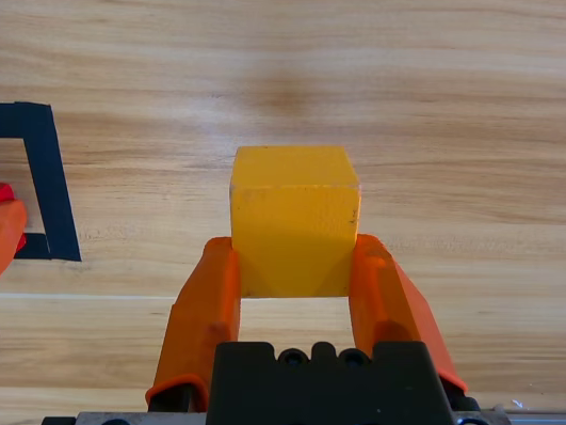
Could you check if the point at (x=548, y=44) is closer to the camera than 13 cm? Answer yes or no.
no
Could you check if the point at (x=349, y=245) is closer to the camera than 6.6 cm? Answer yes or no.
no
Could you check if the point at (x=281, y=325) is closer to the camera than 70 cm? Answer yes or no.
yes
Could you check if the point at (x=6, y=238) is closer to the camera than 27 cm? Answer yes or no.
yes
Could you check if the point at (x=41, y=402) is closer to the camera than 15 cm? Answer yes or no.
no
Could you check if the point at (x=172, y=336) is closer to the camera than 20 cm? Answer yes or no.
yes
